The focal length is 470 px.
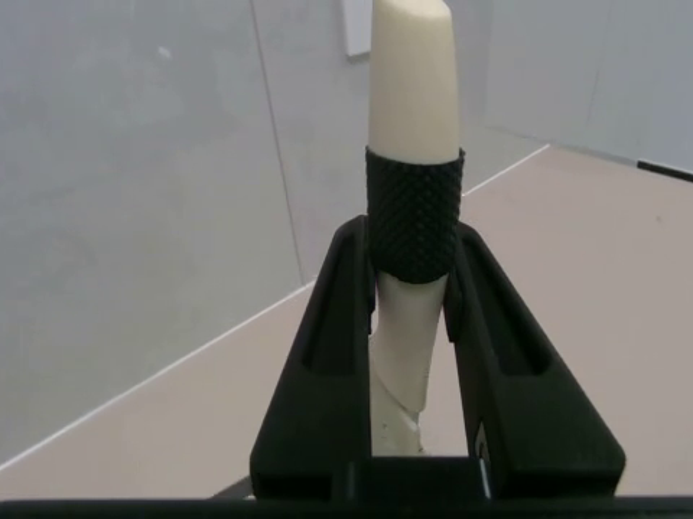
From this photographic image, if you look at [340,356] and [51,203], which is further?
[51,203]

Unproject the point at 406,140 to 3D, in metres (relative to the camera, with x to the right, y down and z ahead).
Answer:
(0.013, -0.025, 0.100)

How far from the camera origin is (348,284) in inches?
4.18

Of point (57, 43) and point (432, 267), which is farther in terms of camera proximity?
point (57, 43)

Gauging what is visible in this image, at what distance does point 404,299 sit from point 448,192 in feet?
0.09

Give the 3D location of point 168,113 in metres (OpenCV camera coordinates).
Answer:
(-0.148, -0.122, 0.409)

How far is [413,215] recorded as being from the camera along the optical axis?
4.14 inches

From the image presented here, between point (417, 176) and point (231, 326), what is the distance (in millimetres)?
496

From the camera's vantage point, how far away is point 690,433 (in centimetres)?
42.1

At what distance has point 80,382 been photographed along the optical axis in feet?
1.58

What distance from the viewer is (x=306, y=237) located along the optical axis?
567 mm

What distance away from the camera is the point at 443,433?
1.468ft

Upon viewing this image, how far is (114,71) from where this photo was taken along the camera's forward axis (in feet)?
1.22

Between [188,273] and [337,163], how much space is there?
0.654 ft

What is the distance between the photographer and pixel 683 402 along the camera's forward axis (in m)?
0.44

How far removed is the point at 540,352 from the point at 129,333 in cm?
48.0

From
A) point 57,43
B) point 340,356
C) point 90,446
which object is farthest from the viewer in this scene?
point 90,446
